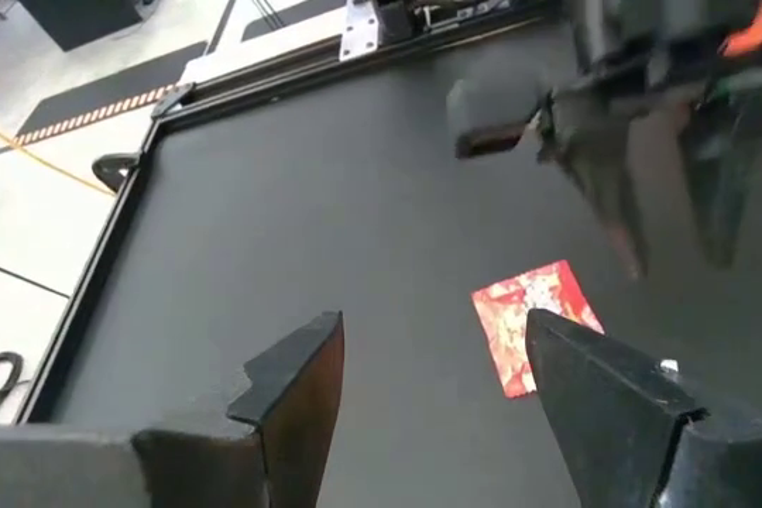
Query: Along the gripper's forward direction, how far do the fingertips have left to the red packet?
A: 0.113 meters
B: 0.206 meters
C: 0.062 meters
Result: B
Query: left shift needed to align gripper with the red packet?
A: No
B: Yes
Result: A
